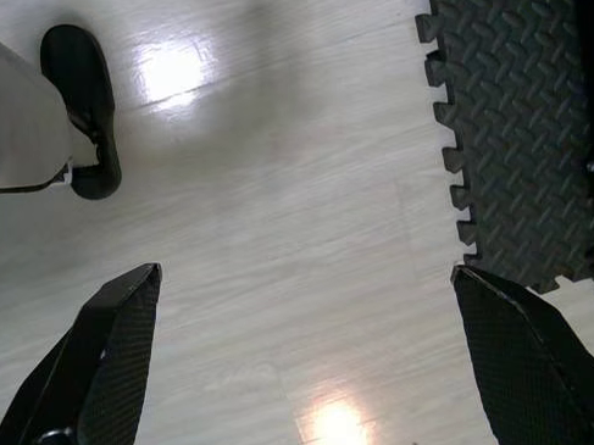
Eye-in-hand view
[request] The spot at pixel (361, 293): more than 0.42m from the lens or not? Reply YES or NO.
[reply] YES
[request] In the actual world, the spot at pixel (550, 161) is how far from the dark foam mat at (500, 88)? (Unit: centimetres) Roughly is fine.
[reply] Roughly 13cm.
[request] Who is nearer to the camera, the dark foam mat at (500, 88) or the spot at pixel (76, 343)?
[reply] It looks like the spot at pixel (76, 343) is nearer.
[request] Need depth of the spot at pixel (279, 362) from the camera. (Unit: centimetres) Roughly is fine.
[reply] About 70cm from the camera.
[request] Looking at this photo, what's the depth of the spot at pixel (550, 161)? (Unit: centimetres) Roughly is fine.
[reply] Estimated at 66cm.
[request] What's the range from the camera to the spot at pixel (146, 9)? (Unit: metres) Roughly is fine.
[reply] It's roughly 0.53m from the lens.
